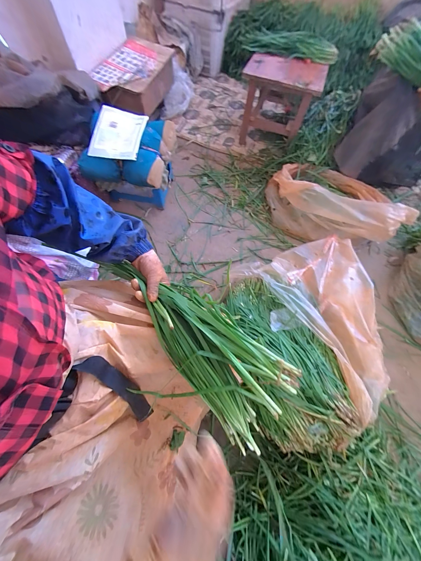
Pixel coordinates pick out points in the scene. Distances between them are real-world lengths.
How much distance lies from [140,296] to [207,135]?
1.239 metres

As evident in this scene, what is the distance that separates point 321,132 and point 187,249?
902 mm

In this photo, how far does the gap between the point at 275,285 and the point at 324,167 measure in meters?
0.751

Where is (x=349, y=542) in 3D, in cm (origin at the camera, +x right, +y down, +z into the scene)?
(32.6, 61.5, 49.4)

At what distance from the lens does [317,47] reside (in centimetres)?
97.6

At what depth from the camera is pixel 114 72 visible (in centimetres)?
102.8

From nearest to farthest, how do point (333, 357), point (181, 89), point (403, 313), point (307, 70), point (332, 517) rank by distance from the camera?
1. point (332, 517)
2. point (333, 357)
3. point (403, 313)
4. point (307, 70)
5. point (181, 89)

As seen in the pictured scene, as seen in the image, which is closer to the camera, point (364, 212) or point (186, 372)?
point (186, 372)

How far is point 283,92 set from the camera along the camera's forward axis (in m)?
1.166

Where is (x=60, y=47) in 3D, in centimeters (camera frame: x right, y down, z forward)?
(-64.1, -99.9, 90.4)

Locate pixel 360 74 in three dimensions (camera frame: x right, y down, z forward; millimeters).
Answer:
(912, -1251, 1282)

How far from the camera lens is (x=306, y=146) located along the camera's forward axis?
3.560 feet

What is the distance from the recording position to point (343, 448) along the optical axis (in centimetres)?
62.0

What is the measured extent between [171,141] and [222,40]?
1.032 m

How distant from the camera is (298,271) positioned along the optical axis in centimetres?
83.2

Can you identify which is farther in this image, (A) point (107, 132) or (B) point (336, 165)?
(B) point (336, 165)

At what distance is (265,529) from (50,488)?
55.1cm

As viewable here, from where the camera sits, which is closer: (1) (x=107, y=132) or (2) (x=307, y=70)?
(1) (x=107, y=132)

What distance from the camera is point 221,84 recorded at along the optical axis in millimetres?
1467

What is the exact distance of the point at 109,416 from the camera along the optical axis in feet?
1.143

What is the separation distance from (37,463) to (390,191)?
1.597m

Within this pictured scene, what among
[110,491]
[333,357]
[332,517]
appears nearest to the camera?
[110,491]

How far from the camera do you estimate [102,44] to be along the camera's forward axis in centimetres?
100.7
